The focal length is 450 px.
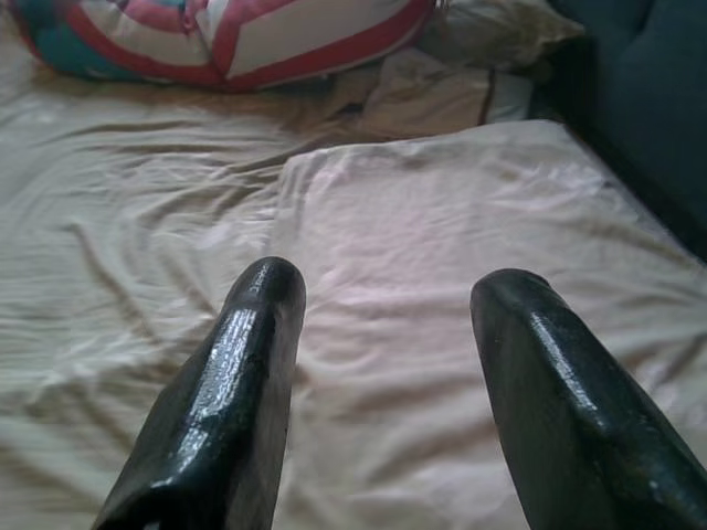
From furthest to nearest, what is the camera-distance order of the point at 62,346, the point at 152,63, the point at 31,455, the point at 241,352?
the point at 152,63 > the point at 62,346 > the point at 31,455 > the point at 241,352

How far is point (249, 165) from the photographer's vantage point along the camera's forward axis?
2.363 feet

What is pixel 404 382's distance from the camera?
1.051ft

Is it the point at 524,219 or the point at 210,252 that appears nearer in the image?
the point at 524,219

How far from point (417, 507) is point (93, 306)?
1.418 feet

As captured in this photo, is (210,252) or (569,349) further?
(210,252)

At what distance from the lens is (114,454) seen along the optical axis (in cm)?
38.5

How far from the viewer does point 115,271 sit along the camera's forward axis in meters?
0.545

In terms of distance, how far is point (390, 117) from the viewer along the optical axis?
781 mm

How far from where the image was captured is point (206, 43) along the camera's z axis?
0.811 m

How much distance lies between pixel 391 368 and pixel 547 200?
26.5 cm

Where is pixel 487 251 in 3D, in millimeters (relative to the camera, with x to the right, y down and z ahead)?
(123, -14, 421)

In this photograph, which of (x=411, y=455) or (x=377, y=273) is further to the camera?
(x=377, y=273)

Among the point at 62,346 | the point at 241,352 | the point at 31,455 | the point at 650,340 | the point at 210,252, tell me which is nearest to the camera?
the point at 241,352

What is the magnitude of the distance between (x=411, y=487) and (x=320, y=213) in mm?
309

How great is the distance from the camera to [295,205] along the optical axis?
0.554 m

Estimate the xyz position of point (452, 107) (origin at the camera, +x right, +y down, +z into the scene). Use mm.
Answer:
(165, -277, 774)

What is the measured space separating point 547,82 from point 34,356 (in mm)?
936

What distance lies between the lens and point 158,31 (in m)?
0.818

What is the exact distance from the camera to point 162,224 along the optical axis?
61.4 cm

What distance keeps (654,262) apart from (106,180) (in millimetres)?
736

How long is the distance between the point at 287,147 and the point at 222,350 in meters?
0.735

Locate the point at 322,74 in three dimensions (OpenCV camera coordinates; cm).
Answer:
(-6.5, -34.5, 79.4)
